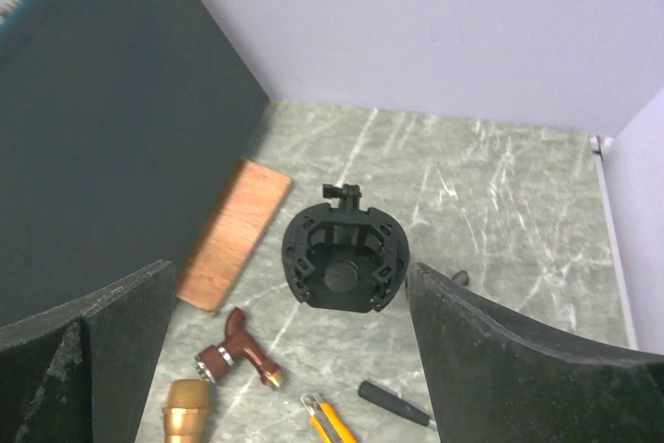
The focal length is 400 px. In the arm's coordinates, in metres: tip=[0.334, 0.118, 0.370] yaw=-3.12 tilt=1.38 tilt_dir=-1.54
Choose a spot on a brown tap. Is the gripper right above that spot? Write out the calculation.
Brown tap: at (238, 346)
Where the gripper would land: (322, 388)
Offset right in the picture ~ -0.097 m
Offset up in the picture ~ 0.044 m
Picture right, in the arm's axes = (cos(yaw), sin(yaw)) = (cos(-3.12), sin(-3.12)) = (-1.000, -0.022)
Picture up, in the arm's axes = (-sin(yaw), cos(yaw)) = (0.022, -1.000)
Move = offset right * picture right + offset up * picture up = -0.097 * (-1.000, -0.022) + 0.044 * (0.022, -1.000) = (0.098, -0.042) m
Target = tip + move = (0.334, 0.118) + (0.098, -0.042) = (0.432, 0.076) m
Length of the move = sqrt(0.098**2 + (-0.042)**2) = 0.107 m
Lined up (within 0.02 m)? 0.107 >= 0.02, so no
